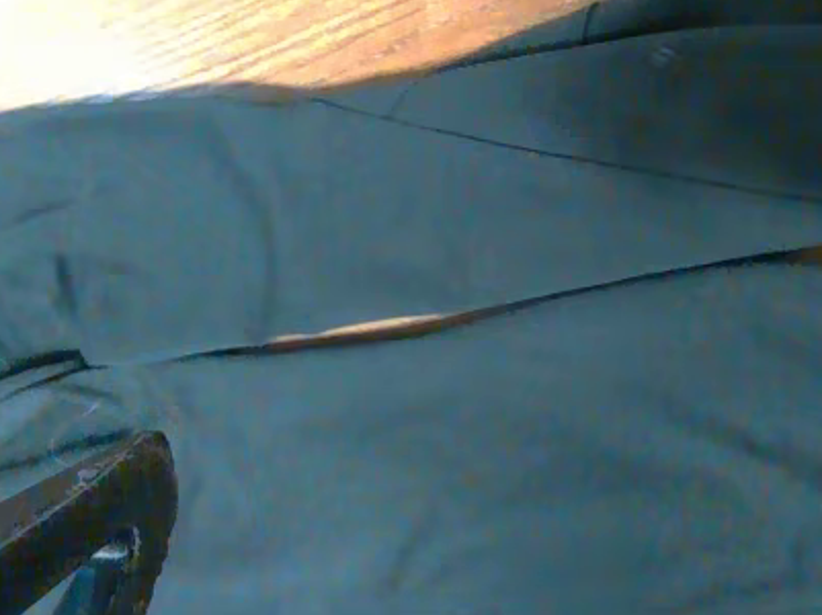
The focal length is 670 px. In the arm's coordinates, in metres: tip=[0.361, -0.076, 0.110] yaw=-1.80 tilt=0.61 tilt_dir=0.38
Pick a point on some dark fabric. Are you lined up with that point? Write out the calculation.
Dark fabric: at (554, 462)
Spot straight below the gripper: (645, 382)
Offset right in the image ≈ -0.029 m
Offset up in the image ≈ -0.027 m
Image right, in the arm's axes = (cos(yaw), sin(yaw)) = (cos(-1.80), sin(-1.80)) = (-0.227, -0.974)
Image up, in the arm's axes = (-sin(yaw), cos(yaw)) = (0.974, -0.227)
Move = offset right × image right + offset up × image up = -0.029 × (-0.227, -0.974) + (-0.027) × (0.974, -0.227) = (-0.020, 0.034) m
Goal = tip + move = (0.361, -0.076) + (-0.020, 0.034) = (0.341, -0.042) m
Distance to move = √((-0.020)² + 0.034²) = 0.039 m
Lined up (within 0.02 m)? 0.039 ≥ 0.02, so no
